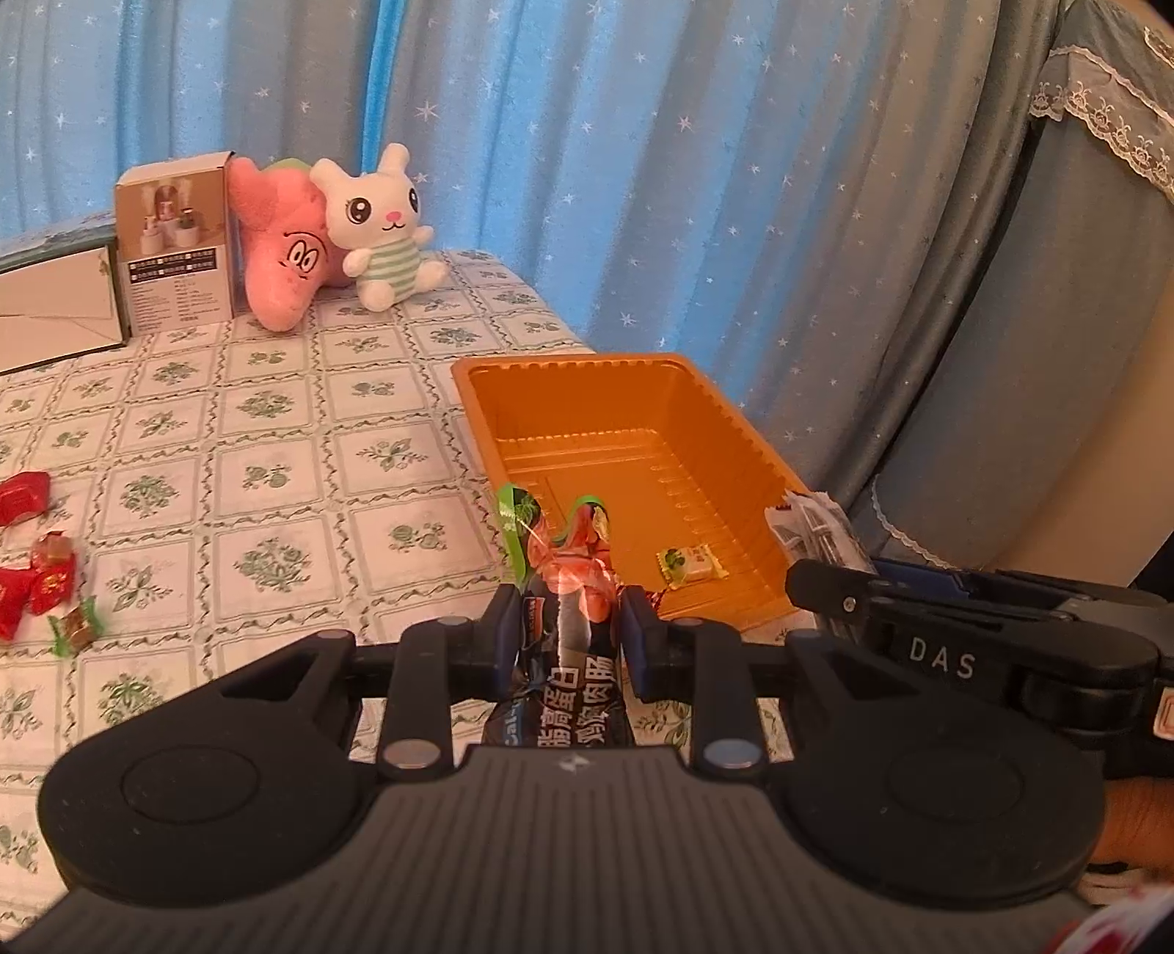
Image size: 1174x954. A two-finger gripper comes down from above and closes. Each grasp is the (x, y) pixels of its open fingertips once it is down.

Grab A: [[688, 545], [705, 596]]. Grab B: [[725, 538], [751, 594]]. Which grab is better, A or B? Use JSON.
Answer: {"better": "A", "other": "misses"}

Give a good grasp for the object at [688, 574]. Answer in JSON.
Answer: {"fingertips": [[673, 544], [699, 604]]}

